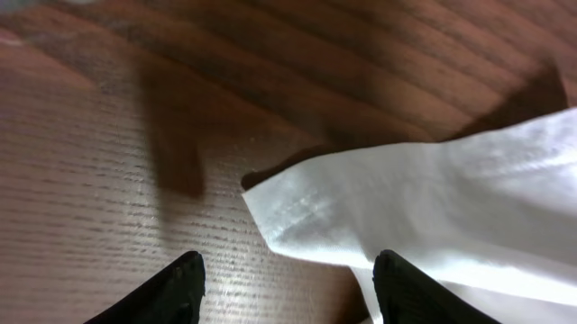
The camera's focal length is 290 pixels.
<question>Is the white cloth at (463, 202) left or right of the robot hand?
A) right
B) left</question>
<answer>A) right</answer>
<question>From the fingertips, how far forward (along the gripper axis) is the white cloth at (463, 202)?
A) 8 centimetres
B) 4 centimetres</question>
<answer>B) 4 centimetres</answer>
